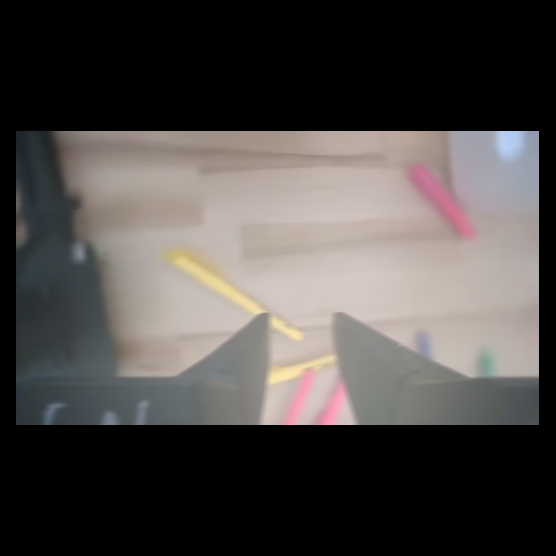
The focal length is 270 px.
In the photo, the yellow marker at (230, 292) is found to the left of the gripper.
